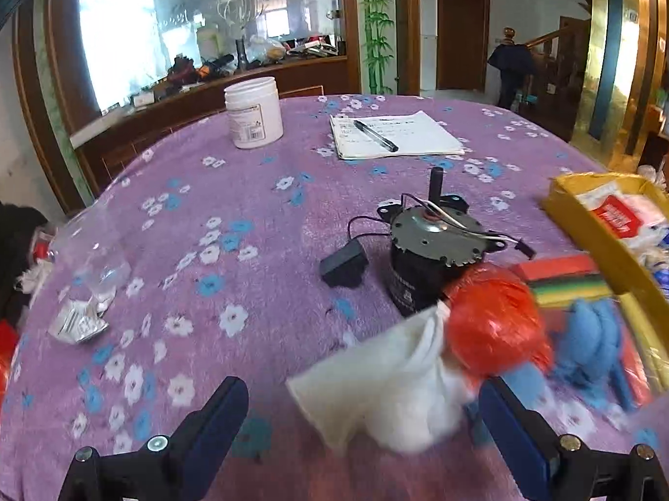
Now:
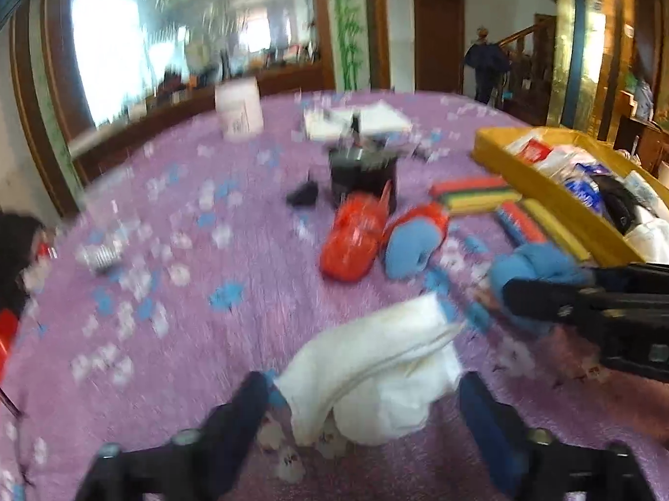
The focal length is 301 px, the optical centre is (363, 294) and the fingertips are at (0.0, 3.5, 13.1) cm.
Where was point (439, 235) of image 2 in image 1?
[540, 377]
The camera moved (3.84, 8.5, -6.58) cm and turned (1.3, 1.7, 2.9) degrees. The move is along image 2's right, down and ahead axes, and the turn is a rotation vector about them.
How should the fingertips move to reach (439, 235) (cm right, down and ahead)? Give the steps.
In image 1: (540, 377)
Lens distortion: too large to triangulate
Estimated depth: about 20.2 cm
Right of the camera: about 5.3 cm
Down from the camera: about -4.1 cm
From the fingertips = (right, down, depth) - fingertips = (5.3, -4.1, 20.2) - (0.0, 3.5, 13.1) = (5.3, -7.6, 7.1) cm
If I closed now, would that point be between the fingertips? no
